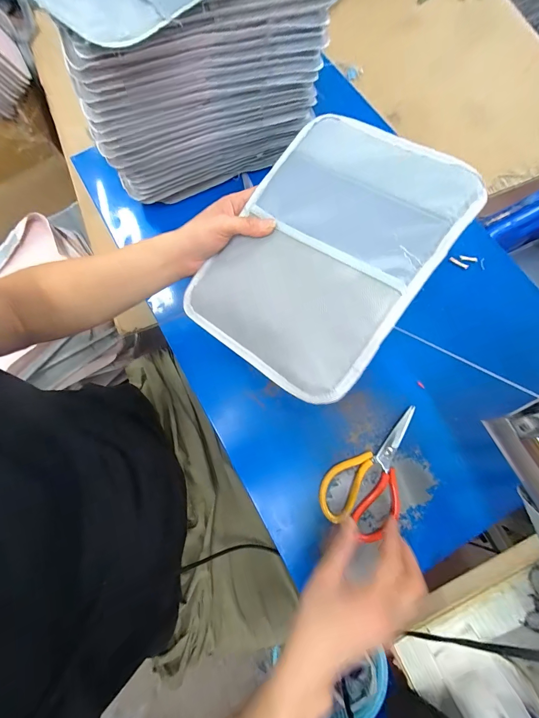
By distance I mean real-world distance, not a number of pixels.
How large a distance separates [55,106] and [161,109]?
1.883 ft

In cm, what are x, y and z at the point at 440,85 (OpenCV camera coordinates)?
(35.7, -57.2, 64.7)

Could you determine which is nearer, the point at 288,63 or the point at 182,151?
the point at 288,63

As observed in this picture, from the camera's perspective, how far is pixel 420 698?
1.076 ft

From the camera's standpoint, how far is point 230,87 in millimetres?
411

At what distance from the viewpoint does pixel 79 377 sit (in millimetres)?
621

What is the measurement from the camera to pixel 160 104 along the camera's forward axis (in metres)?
0.405

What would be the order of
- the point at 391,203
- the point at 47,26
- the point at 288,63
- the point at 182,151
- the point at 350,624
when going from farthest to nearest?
the point at 47,26
the point at 182,151
the point at 288,63
the point at 391,203
the point at 350,624

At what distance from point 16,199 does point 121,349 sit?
592 millimetres

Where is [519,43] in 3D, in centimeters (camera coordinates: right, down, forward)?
(47.6, -60.0, 58.9)

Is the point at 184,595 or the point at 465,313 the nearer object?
the point at 184,595

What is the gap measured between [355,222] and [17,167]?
889 mm

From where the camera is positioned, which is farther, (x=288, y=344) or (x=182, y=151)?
(x=182, y=151)

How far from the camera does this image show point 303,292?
14.14 inches

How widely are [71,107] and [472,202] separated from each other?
0.935 metres

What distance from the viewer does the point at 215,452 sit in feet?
1.750

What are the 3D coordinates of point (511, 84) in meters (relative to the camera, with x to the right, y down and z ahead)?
(0.478, -0.542, 0.611)

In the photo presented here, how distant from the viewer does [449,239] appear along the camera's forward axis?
318 millimetres

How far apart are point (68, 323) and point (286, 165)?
0.335 m

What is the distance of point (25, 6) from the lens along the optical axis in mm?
702

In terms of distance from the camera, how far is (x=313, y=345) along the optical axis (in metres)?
0.345

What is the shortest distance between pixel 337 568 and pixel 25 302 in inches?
17.71

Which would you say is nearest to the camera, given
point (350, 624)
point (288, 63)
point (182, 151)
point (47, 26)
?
point (350, 624)
